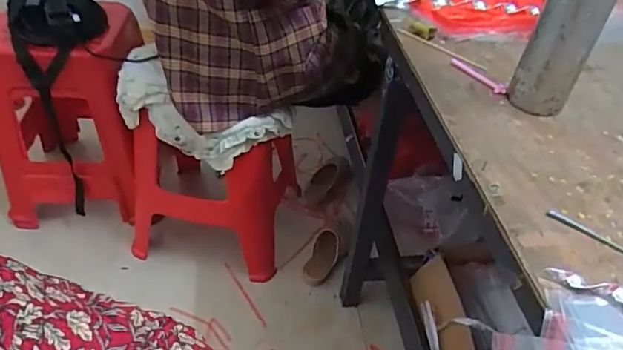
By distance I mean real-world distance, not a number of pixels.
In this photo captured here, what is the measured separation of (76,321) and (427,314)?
888mm

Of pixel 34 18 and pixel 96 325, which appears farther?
pixel 34 18

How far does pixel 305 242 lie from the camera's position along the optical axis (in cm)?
133.3

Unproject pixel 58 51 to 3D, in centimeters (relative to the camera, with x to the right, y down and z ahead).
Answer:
(-56.2, -27.4, 108.2)

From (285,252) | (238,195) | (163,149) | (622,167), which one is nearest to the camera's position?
(622,167)

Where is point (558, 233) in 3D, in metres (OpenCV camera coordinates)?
(0.220, 0.052, 0.435)

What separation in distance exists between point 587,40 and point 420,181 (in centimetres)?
86.9

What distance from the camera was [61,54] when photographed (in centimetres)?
107.8

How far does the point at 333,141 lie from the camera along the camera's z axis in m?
1.65

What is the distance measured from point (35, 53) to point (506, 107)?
93.3cm

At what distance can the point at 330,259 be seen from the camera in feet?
4.20

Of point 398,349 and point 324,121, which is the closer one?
point 398,349

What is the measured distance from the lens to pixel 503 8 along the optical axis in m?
0.78

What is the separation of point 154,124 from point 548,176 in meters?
0.76

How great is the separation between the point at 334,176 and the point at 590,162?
1.00 meters

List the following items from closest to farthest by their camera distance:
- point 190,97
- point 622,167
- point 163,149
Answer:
point 622,167 < point 190,97 < point 163,149

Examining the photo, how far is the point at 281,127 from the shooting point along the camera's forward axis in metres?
1.05

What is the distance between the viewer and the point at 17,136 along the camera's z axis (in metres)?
1.14

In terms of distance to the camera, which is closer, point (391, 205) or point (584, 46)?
point (584, 46)

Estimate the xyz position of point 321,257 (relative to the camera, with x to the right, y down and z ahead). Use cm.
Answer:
(2.6, 21.8, 128.7)

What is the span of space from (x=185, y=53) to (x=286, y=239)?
0.65 metres

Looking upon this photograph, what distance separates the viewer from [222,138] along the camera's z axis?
0.96m

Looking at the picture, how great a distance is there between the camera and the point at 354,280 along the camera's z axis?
1.19 m
